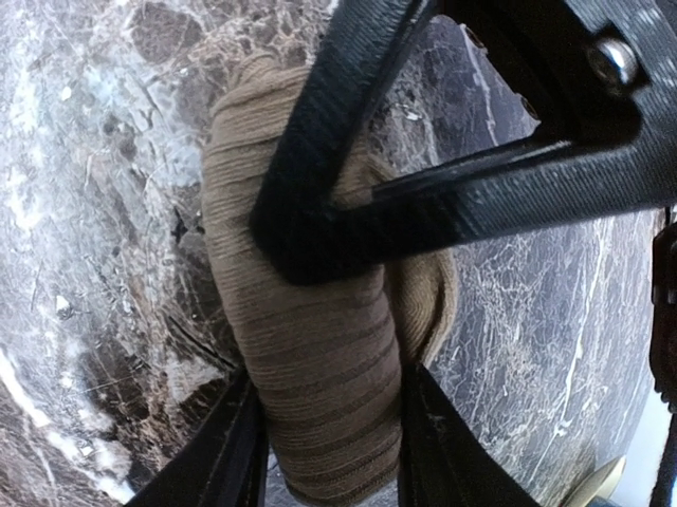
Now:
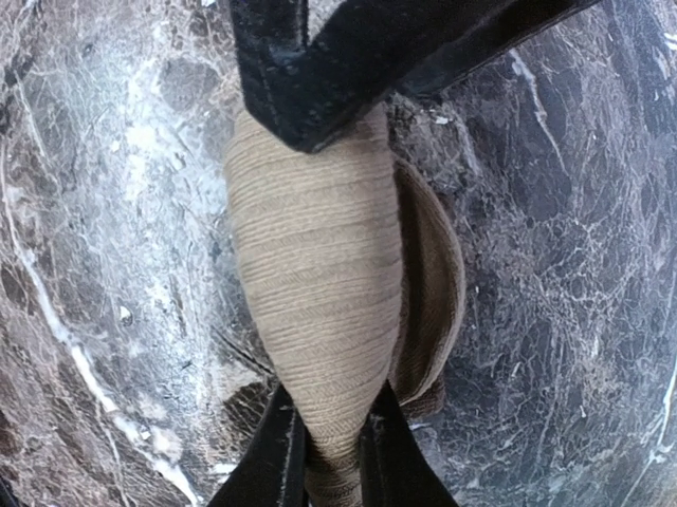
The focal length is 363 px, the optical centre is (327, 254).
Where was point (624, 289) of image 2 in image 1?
[541, 283]
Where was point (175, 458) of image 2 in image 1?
[122, 474]
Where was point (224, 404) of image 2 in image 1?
[181, 405]
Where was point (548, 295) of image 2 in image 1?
[484, 285]
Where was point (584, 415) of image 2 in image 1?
[506, 394]
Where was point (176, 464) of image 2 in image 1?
[123, 480]
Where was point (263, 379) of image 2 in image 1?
[225, 375]
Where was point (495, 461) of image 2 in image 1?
hidden
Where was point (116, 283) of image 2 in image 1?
[53, 266]
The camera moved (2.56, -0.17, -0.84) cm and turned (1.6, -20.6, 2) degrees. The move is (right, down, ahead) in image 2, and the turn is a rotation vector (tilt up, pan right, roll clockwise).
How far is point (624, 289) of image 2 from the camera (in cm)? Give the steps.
Match in image 1: (541, 283)
Lens distortion: too large to triangulate
Estimated depth ≈ 11.1 cm
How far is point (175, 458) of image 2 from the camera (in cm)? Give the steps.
Match in image 1: (122, 474)
Lens distortion: too large to triangulate
Estimated depth ≈ 9.9 cm
